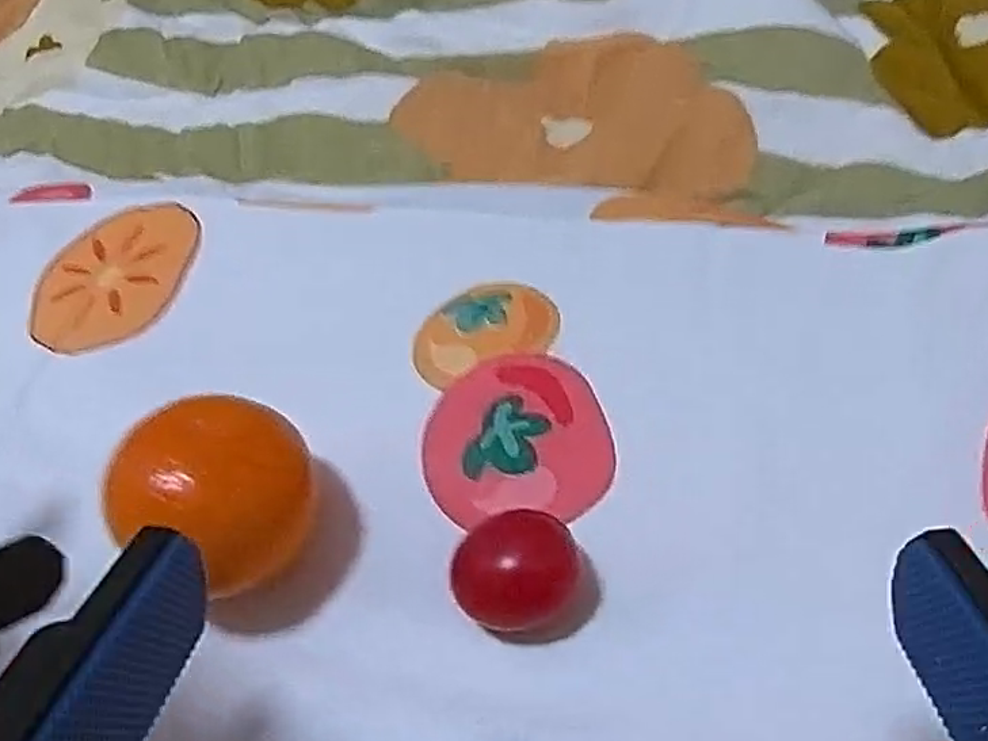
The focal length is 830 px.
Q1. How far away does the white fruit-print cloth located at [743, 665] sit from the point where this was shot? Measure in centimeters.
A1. 19.4 centimeters

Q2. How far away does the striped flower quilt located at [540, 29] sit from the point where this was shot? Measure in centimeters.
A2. 69.9 centimeters

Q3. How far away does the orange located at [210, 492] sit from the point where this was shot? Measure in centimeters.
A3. 19.5 centimeters

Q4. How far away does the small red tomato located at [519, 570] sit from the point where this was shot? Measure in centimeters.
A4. 19.5 centimeters

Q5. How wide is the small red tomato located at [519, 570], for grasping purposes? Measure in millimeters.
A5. 33 millimeters

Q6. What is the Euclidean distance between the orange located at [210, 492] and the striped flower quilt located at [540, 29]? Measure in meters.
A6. 0.586 meters

